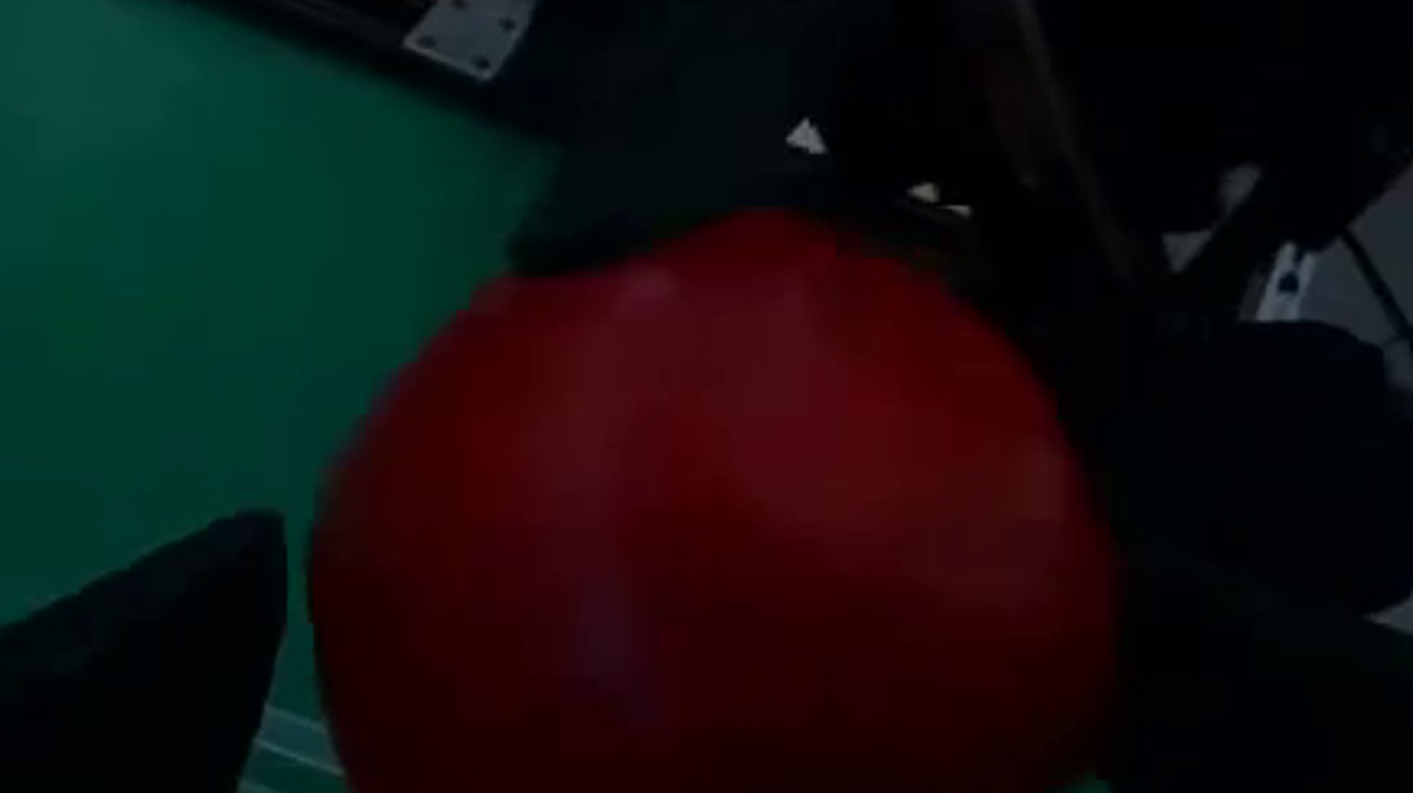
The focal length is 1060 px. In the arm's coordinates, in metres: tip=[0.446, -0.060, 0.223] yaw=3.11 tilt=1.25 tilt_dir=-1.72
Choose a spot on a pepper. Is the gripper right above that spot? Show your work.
Pepper: pixel (722, 589)
Spot straight below the gripper: (680, 569)
Error right in the image ~ -0.006 m (measured in the arm's xy plane; from this camera angle, the point appears right of the landing spot)
Error up in the image ~ -0.020 m
Image right, in the arm's axes = (cos(yaw), sin(yaw)) = (cos(3.11), sin(3.11)) = (-1.000, 0.032)
Image up, in the arm's axes = (-sin(yaw), cos(yaw)) = (-0.032, -1.000)
Move = error right * image right + error up * image up = -0.006 * (-1.000, 0.032) + (-0.020) * (-0.032, -1.000) = (0.007, 0.020) m
New position = tip + move = (0.446, -0.060) + (0.007, 0.020) = (0.453, -0.040) m
Length of the move = sqrt(0.007**2 + 0.020**2) = 0.021 m
Lined up (within 0.02 m)? 0.021 >= 0.02, so no
